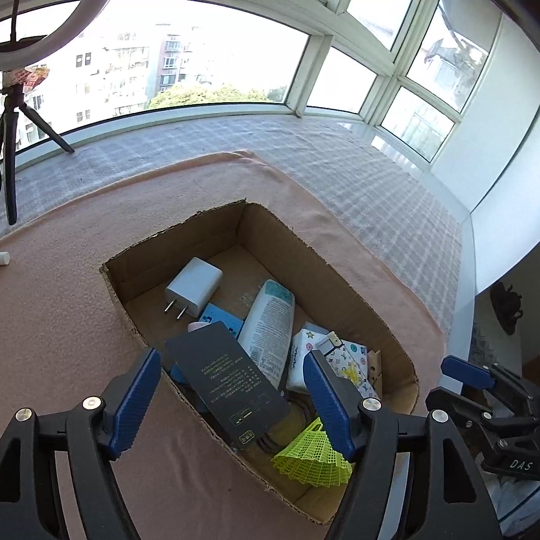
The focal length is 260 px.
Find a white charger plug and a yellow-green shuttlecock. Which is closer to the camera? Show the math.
White charger plug: at (194, 287), depth: about 22.5 cm
Yellow-green shuttlecock: at (314, 457), depth: about 13.6 cm
Comparison: 13.6 < 22.5
Closer: yellow-green shuttlecock
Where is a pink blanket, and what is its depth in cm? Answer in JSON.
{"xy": [36, 332], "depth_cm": 19.2}
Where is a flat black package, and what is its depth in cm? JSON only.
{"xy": [227, 382], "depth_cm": 17.9}
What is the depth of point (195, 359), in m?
0.183
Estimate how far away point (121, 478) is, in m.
0.146
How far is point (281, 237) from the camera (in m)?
0.254
